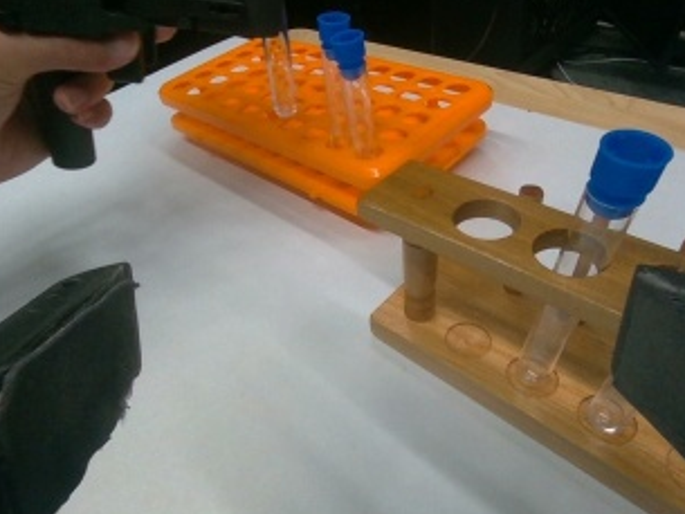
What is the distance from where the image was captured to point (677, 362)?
2.99 inches

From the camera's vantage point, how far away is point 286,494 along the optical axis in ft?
0.637

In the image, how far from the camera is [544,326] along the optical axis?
17.4cm

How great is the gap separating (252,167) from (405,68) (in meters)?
0.136

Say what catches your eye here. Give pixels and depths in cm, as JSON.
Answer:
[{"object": "wooden rack", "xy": [434, 212], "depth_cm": 17.7}]

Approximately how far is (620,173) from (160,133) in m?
0.411

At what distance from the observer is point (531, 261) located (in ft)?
0.504

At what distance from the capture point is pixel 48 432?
0.062m

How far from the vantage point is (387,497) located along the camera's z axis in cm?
19.0

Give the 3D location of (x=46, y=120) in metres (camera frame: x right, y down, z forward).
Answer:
(-0.155, -0.072, 0.248)

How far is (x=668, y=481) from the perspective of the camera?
0.554 feet

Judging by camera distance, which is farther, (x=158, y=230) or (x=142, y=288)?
(x=158, y=230)

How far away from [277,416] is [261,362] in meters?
0.032

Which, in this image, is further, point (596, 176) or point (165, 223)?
point (165, 223)

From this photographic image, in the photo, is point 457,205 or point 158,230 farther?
point 158,230

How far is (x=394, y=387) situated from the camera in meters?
0.224

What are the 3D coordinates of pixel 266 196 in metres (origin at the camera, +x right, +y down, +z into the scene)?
(-0.055, -0.044, 0.349)

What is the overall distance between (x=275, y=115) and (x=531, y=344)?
229 millimetres
